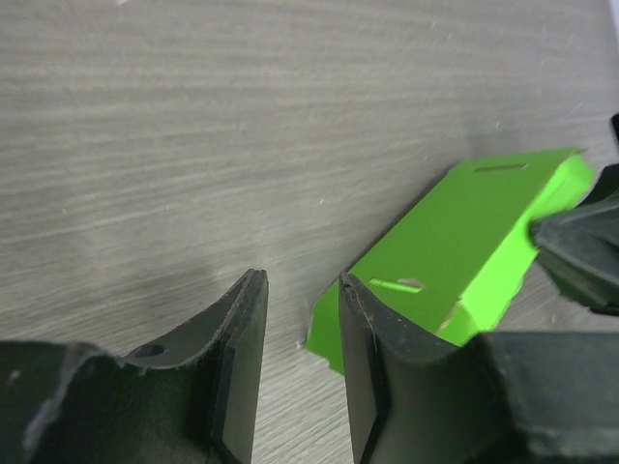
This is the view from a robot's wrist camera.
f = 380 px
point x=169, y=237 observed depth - 182 mm
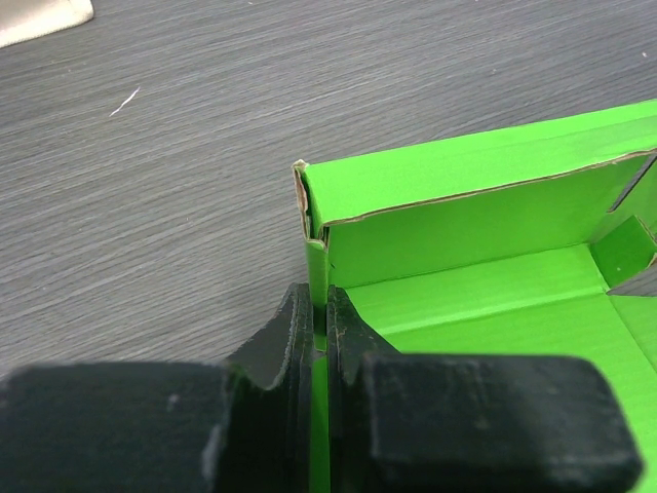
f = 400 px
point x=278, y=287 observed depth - 174 mm
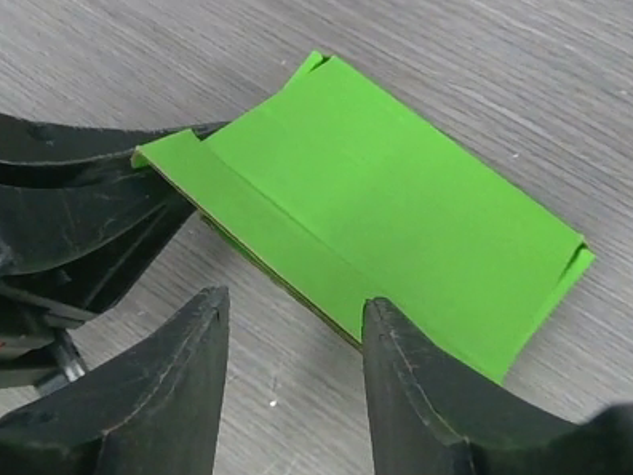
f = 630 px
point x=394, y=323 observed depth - 119 mm
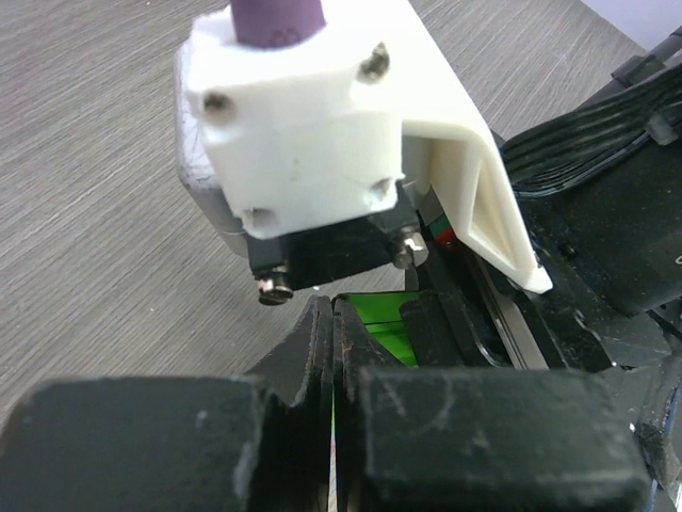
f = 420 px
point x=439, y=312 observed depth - 94 mm
